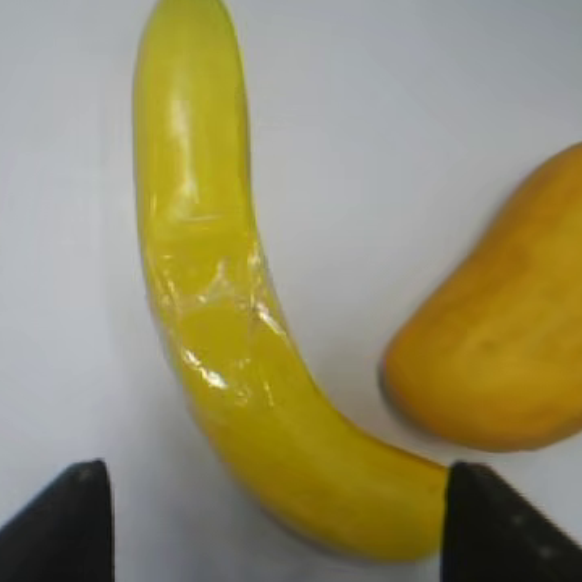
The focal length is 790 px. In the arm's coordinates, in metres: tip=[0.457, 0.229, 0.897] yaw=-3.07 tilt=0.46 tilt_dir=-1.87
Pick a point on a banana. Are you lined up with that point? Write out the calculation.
Banana: at (248, 369)
Spot straight below the gripper: (199, 436)
Offset right in the image: about 0.013 m
Offset up in the image: about 0.020 m
Image right, in the arm's axes = (cos(yaw), sin(yaw)) = (cos(-3.07), sin(-3.07)) = (-0.997, -0.072)
Image up, in the arm's axes = (-sin(yaw), cos(yaw)) = (0.072, -0.997)
Move = offset right * image right + offset up * image up = 0.013 * (-0.997, -0.072) + 0.020 * (0.072, -0.997) = (-0.012, -0.021) m
Target = tip + move = (0.457, 0.229) + (-0.012, -0.021) = (0.445, 0.208) m
Length of the move = sqrt((-0.012)^2 + (-0.021)^2) = 0.024 m
Lined up (within 0.02 m)? 0.024 >= 0.02, so no
